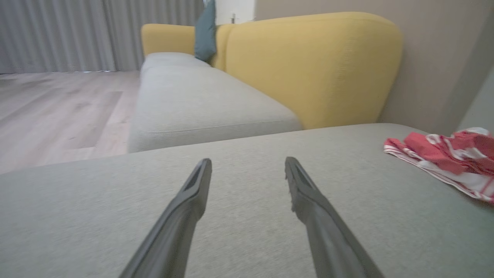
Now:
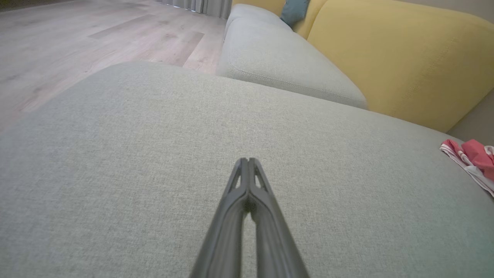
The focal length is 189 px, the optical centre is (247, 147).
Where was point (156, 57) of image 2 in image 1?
[66, 135]
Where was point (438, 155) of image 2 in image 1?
[387, 162]
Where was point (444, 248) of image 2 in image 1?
out of view
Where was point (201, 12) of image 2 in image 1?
[116, 70]
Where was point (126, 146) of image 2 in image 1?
out of view
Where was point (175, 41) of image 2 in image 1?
[88, 109]
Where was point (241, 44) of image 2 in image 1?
[149, 100]
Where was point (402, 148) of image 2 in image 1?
[350, 173]
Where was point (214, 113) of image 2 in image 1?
[80, 249]
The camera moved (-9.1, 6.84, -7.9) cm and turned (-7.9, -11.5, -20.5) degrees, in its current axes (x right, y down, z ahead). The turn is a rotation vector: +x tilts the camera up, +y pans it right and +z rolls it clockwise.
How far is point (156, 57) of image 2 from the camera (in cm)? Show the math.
Same point in image 1: (66, 135)
Lens distortion: too large to triangulate
Estimated depth ~ 130.8 cm
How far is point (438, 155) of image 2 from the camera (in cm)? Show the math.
Same point in image 1: (387, 162)
Lens distortion: too large to triangulate
Estimated depth ~ 36.9 cm
